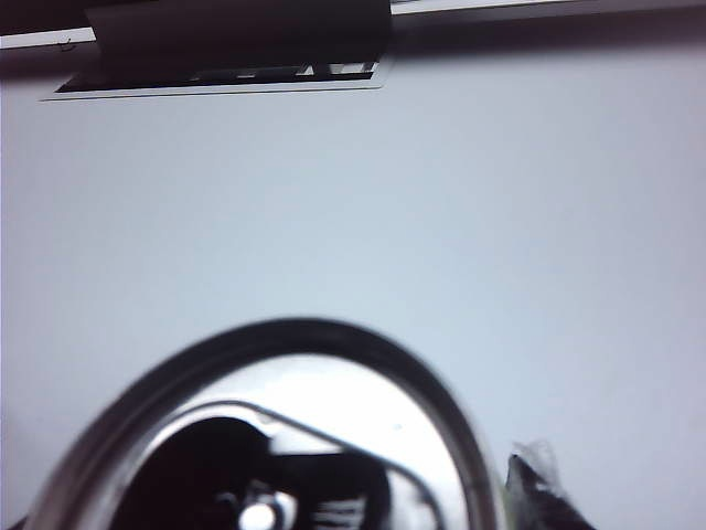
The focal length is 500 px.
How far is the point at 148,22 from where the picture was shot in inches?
22.11

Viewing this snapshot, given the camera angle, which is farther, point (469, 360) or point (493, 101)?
point (493, 101)

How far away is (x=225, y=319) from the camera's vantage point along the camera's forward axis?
0.276 meters

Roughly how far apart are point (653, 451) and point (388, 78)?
0.353 meters

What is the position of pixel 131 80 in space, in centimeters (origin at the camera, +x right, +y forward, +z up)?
(-24.6, 54.5, 19.8)

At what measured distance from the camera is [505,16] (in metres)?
0.485

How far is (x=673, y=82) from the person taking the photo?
14.00 inches

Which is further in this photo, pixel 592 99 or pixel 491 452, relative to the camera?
pixel 592 99

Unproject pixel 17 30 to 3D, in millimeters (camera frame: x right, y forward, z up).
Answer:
(-460, 670, 313)

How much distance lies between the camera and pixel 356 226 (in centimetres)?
31.0

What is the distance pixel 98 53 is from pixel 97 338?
49.3cm

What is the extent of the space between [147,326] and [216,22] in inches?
15.26

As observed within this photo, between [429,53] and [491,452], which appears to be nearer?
[491,452]

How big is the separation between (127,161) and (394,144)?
22.8 cm

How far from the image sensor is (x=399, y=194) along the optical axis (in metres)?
0.324

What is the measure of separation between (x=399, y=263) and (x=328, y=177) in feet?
0.342

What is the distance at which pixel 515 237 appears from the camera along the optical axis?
0.914ft

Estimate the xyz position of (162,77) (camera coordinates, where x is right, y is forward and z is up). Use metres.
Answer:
(-0.208, 0.534, 0.196)

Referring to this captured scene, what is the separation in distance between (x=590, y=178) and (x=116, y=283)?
0.975 feet

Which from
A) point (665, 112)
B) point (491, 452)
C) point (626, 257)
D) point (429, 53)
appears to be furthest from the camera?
point (429, 53)

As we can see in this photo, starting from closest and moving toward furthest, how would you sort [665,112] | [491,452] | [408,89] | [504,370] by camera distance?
1. [491,452]
2. [504,370]
3. [665,112]
4. [408,89]

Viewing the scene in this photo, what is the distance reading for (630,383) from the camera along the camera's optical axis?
20.8cm

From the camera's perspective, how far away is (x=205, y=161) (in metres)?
0.400
